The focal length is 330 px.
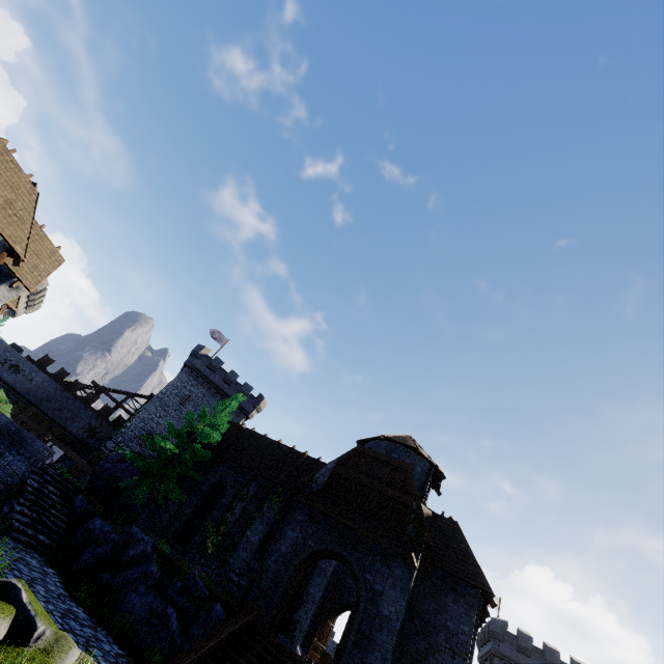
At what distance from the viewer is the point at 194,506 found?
20.7 metres

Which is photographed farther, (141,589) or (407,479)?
(407,479)

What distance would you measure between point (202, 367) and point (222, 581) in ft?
92.5

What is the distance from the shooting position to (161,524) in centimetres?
2003

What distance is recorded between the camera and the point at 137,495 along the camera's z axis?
1858cm

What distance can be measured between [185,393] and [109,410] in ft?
26.7

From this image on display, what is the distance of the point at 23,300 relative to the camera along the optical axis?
122 ft

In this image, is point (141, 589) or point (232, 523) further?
point (232, 523)

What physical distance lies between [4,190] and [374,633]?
25916 millimetres

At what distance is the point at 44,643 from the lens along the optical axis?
599cm

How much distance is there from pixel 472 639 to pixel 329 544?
7642mm

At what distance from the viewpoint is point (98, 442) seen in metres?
35.7

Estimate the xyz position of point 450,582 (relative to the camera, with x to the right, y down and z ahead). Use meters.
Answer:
(5.80, 12.23, 16.20)

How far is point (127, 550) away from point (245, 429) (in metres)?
13.8

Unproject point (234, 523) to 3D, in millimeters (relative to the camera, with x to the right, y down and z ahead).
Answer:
(-5748, 11342, 19672)

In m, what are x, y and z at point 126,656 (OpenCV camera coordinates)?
(-5.50, 8.66, 8.87)

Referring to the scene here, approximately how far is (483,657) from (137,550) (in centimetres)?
4981

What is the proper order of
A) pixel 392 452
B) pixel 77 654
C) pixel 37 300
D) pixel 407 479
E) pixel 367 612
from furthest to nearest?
pixel 37 300 → pixel 392 452 → pixel 407 479 → pixel 367 612 → pixel 77 654

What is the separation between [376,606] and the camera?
13586 millimetres

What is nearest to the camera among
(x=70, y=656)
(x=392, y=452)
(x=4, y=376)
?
(x=70, y=656)

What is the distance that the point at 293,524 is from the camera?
643 inches

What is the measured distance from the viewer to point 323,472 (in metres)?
18.1

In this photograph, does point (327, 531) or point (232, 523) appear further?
point (232, 523)
